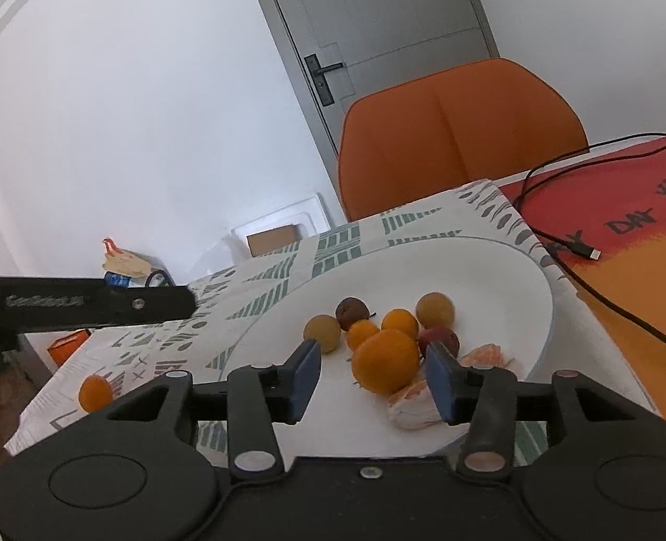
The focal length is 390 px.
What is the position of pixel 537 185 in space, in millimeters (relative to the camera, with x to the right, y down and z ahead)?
(238, -99, 407)

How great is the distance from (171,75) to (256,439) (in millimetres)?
1928

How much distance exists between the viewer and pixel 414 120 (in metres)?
0.717

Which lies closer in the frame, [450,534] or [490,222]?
[450,534]

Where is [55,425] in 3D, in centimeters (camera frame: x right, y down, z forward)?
(-32.7, 18.1, 34.3)

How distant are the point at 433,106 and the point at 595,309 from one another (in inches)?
24.56

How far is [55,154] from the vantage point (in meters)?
1.759

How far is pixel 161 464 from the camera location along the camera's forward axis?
2.14 inches

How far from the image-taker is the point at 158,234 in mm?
1919

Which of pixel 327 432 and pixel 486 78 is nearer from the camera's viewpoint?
pixel 327 432

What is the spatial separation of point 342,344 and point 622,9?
0.910 meters

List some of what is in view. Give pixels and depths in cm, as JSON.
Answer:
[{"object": "large orange", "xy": [386, 368], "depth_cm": 20.6}]

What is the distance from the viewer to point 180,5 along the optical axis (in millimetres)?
1415

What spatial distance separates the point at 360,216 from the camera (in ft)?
2.275

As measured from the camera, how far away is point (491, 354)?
0.185 metres

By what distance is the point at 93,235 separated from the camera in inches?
76.95

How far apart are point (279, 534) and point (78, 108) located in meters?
2.289

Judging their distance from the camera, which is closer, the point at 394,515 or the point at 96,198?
the point at 394,515
